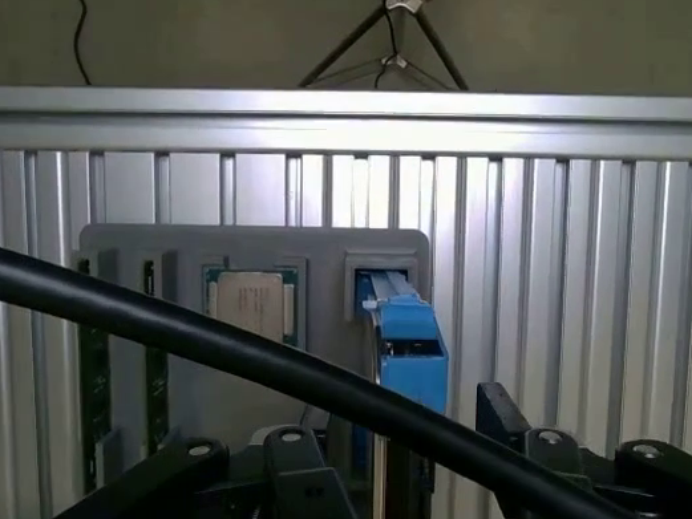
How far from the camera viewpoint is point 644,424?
315 millimetres

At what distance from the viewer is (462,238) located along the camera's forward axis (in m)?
0.311

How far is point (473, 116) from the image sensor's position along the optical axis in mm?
306

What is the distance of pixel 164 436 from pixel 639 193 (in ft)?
1.044

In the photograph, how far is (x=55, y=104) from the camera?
1.023ft

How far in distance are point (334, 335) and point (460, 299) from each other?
0.259ft

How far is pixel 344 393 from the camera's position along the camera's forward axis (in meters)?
0.076

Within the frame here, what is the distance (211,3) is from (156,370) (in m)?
1.057

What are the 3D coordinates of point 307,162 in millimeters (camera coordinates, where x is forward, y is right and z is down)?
(311, -23, -57)

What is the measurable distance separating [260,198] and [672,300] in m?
0.258

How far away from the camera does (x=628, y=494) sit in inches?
3.64

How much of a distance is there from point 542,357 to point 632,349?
56mm

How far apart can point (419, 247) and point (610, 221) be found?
11.8cm

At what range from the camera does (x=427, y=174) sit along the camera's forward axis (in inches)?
12.21

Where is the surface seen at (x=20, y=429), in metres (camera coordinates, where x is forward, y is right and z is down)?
(0.333, -0.204, 0.107)

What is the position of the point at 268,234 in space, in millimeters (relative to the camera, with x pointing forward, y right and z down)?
(308, -45, -15)

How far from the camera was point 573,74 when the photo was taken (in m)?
1.146

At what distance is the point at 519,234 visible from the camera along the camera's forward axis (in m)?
0.310
